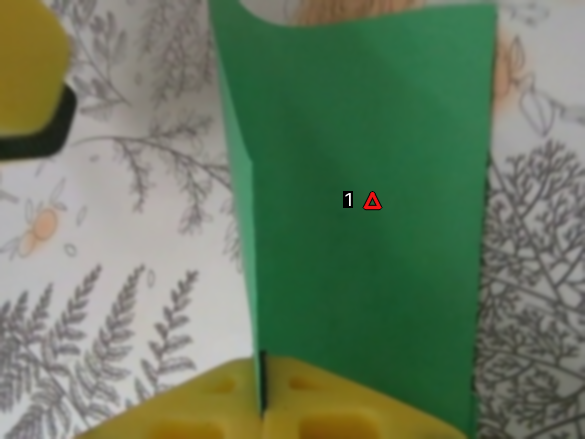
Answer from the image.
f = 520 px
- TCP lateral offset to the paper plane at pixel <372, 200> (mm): 27 right
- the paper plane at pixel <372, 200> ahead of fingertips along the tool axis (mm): 42
